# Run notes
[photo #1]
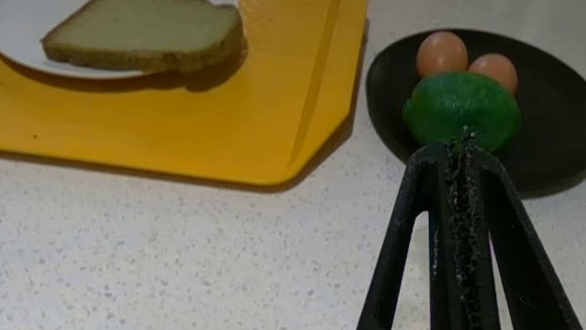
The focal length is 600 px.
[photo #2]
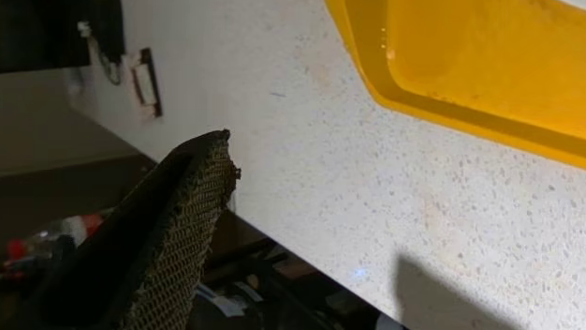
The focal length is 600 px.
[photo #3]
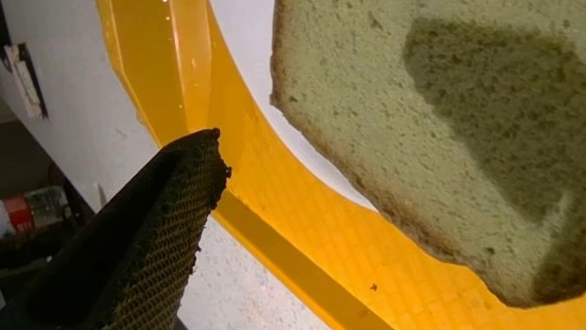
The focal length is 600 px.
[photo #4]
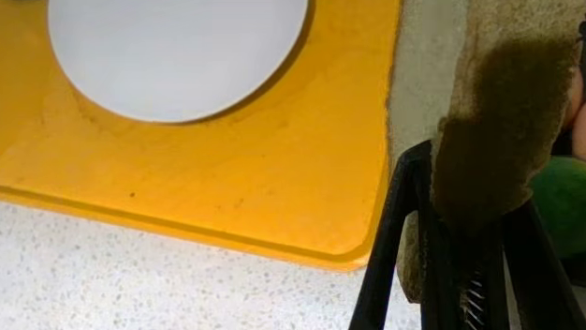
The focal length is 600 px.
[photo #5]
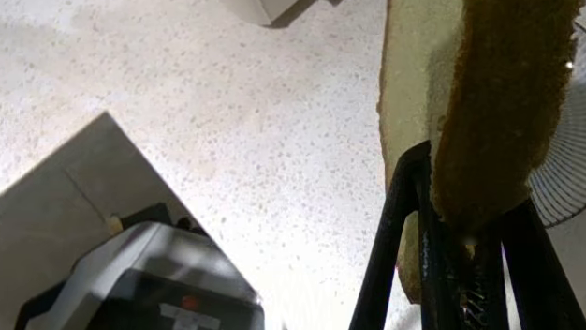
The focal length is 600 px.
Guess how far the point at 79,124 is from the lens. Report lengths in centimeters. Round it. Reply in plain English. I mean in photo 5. The point at 79,124 has a depth from the camera of 53 centimeters.
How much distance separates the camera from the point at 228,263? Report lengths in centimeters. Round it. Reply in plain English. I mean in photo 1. The camera sees the point at 228,263 at a depth of 39 centimeters.
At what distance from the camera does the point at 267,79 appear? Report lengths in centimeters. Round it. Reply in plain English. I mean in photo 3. The point at 267,79 is at a depth of 23 centimeters.
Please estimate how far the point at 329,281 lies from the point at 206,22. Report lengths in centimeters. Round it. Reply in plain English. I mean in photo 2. Straight-line distance, the point at 329,281 to the point at 206,22: 31 centimeters.
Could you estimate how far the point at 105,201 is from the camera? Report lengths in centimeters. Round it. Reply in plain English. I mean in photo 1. From the lens, the point at 105,201 is about 43 centimeters away.
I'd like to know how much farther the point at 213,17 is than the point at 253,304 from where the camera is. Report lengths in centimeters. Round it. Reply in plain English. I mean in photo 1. The point at 213,17 is farther from the camera than the point at 253,304 by 16 centimeters.
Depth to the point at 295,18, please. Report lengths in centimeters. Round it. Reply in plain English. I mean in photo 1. The distance from the camera to the point at 295,18 is 59 centimeters.
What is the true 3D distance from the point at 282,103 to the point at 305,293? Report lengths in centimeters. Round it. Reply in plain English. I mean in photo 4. The distance from the point at 282,103 to the point at 305,293 is 15 centimeters.
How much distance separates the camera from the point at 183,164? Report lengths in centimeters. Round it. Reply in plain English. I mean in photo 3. The z-distance from the camera to the point at 183,164 is 12 centimeters.
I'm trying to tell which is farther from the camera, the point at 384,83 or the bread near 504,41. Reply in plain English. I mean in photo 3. Comparing how far the point at 384,83 and the bread near 504,41 are from the camera, the farther is the point at 384,83.
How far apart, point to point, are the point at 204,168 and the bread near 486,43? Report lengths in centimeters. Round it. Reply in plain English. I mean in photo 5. Measured in 3D, the distance from the point at 204,168 to the bread near 486,43 is 45 centimeters.
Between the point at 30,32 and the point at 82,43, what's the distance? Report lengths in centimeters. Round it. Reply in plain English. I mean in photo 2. The point at 30,32 and the point at 82,43 sit about 8 centimeters from each other.
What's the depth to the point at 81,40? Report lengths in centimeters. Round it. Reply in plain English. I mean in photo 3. As far as I can tell, the point at 81,40 is 53 centimeters from the camera.
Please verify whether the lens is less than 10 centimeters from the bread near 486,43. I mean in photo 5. yes
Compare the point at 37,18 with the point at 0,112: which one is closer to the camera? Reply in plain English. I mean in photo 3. Comparing how far the point at 37,18 and the point at 0,112 are from the camera, the nearer is the point at 37,18.
